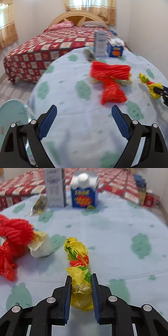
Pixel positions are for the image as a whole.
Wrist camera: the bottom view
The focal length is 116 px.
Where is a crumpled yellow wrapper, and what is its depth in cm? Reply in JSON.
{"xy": [77, 253], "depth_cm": 15.4}
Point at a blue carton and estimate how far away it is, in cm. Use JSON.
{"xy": [84, 195], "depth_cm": 29.9}
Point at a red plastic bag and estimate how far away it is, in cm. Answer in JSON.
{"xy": [0, 259], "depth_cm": 14.8}
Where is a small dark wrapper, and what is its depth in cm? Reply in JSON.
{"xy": [39, 205], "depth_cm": 33.1}
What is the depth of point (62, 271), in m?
0.178
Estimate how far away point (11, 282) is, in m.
0.161
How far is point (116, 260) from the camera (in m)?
0.190
